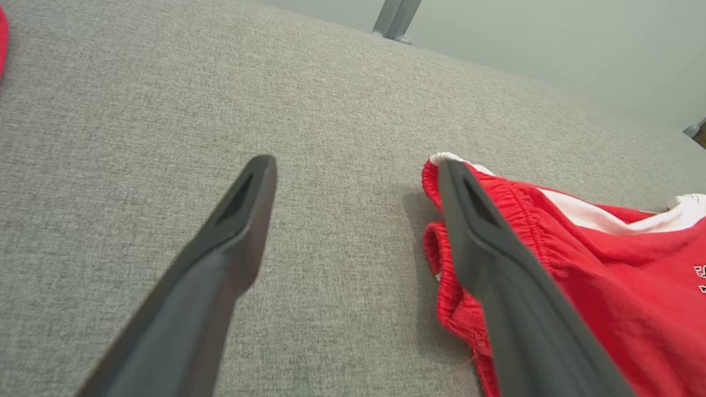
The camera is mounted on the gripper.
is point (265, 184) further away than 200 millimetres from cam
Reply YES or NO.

NO

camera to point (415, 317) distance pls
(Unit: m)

0.194 metres

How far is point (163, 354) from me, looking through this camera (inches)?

2.5 inches

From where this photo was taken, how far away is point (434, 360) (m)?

0.185 metres

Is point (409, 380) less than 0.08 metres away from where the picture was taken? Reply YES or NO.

NO

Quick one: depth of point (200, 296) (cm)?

7.2 centimetres

